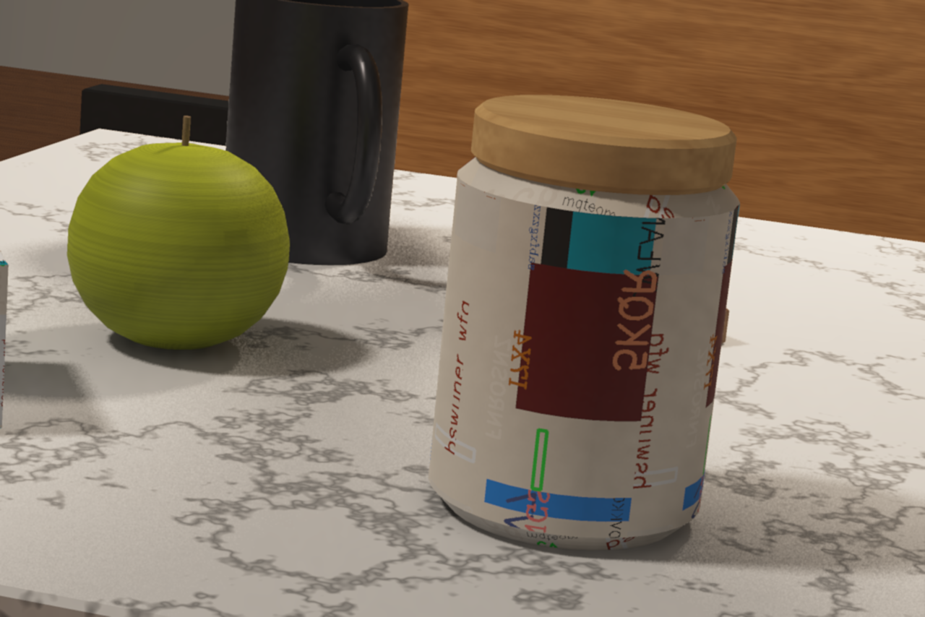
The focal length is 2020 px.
<question>Between the jar at <584, 320> and the mug at <321, 118>, how much farther out is the latter?</question>
<answer>The gap is 305 millimetres.</answer>
<question>Between the surface at <635, 437> and the surface at <350, 318>, how much farther out is the latter?</question>
<answer>The gap is 231 millimetres.</answer>
<question>Between the surface at <6, 278> and the surface at <373, 344>, how much farther out is the latter?</question>
<answer>The gap is 145 millimetres.</answer>
<question>Between the surface at <645, 409> and the surface at <401, 26>, how much farther out is the latter?</question>
<answer>The gap is 311 millimetres.</answer>
<question>How far from the camera would you say the surface at <79, 534> is?</question>
<answer>The camera is 537 millimetres from the surface at <79, 534>.</answer>
<question>Straight-line distance, the surface at <645, 409> to the mug at <321, 118>?</question>
<answer>approx 332 millimetres</answer>
<question>I'm wondering how far the jar at <584, 320> is from the surface at <373, 344>.</question>
<answer>roughly 218 millimetres</answer>
<question>How far is it from the surface at <635, 437> over to the surface at <350, 318>?</question>
<answer>Estimated: 250 millimetres.</answer>
